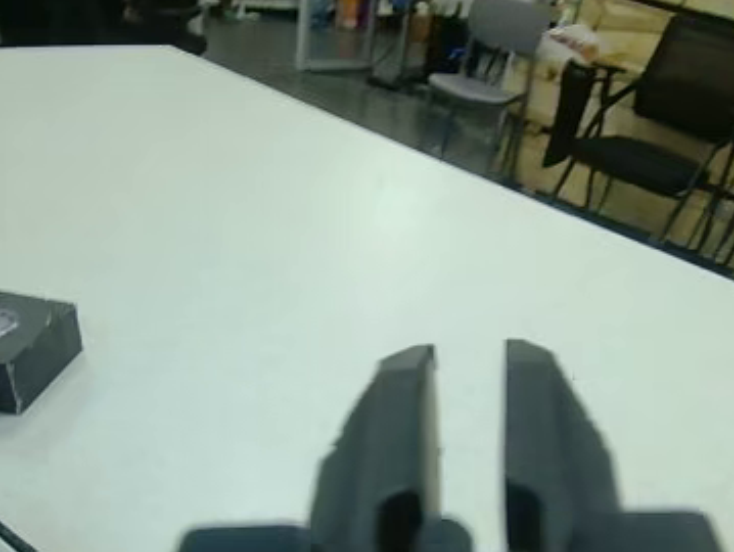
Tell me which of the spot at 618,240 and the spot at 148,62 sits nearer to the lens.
the spot at 618,240

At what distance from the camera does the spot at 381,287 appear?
approx. 16.6 inches

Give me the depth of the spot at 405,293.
approx. 16.5 inches

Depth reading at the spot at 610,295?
approx. 18.0 inches

